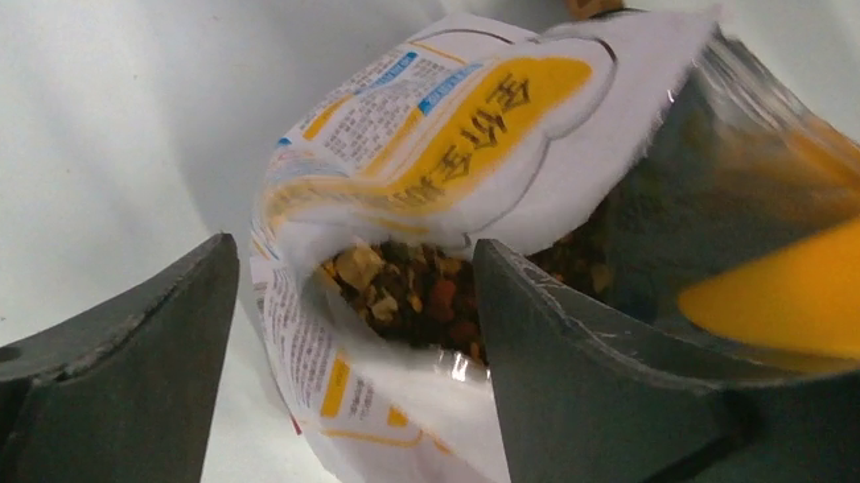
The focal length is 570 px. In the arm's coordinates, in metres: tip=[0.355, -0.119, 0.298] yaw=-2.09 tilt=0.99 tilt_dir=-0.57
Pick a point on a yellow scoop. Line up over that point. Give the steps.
Yellow scoop: pixel (819, 301)
Going straight down, the gripper lands at: (328, 244)
Offset right in the image ≈ 0.152 m
Offset up in the image ≈ -0.018 m
Image right, in the arm's axes = (cos(yaw), sin(yaw)) = (cos(-2.09), sin(-2.09)) = (-0.496, -0.868)
Image up, in the arm's axes = (-sin(yaw), cos(yaw)) = (0.868, -0.496)
Move = offset right × image right + offset up × image up = 0.152 × (-0.496, -0.868) + (-0.018) × (0.868, -0.496) = (-0.091, -0.123) m
New position = tip + move = (0.355, -0.119) + (-0.091, -0.123) = (0.264, -0.242) m
Length of the move = √((-0.091)² + (-0.123)²) = 0.153 m
Already lined up (within 0.02 m)? 0.153 ≥ 0.02, so no
